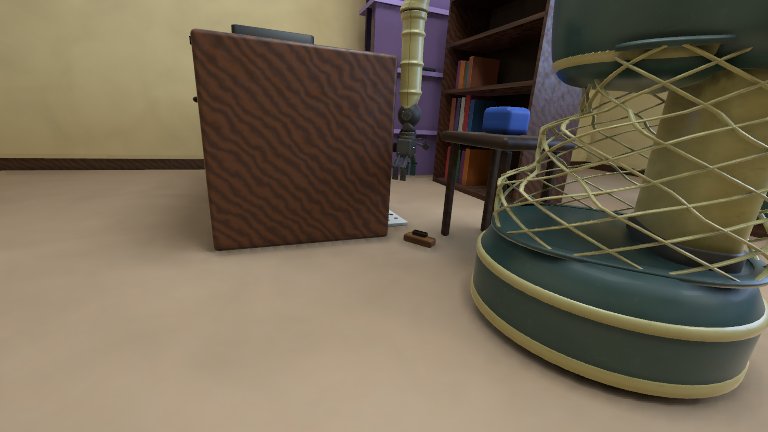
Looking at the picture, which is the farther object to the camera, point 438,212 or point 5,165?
point 5,165

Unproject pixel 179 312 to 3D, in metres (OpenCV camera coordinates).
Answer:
(-0.470, 0.222, 0.735)

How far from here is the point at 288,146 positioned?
103.7 cm

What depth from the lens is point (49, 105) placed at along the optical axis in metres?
2.073

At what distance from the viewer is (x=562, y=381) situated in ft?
1.955

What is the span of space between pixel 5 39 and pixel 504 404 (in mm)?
3151

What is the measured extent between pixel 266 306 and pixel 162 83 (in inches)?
89.11

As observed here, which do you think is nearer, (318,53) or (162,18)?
(318,53)

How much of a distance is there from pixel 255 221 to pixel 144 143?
1882 millimetres

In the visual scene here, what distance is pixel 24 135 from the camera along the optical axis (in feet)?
6.797

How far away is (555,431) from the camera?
1.630 ft

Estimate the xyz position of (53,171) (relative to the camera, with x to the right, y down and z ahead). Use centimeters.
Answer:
(-219.6, -29.6, 212.5)

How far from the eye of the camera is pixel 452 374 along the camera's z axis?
598 mm

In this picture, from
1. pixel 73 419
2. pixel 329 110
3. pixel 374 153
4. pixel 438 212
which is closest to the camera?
pixel 73 419

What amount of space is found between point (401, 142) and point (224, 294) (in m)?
0.750

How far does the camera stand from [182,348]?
2.052 feet

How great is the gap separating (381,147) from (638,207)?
76.3 centimetres

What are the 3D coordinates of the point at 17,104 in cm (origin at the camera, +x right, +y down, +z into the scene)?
(-231.4, -70.4, 201.9)

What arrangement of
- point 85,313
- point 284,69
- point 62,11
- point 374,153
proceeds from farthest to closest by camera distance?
point 62,11, point 374,153, point 284,69, point 85,313

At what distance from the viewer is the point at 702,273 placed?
562mm

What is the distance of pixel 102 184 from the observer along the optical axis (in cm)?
185.6

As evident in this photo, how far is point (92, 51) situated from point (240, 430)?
270.0 centimetres

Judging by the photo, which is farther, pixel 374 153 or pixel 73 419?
pixel 374 153
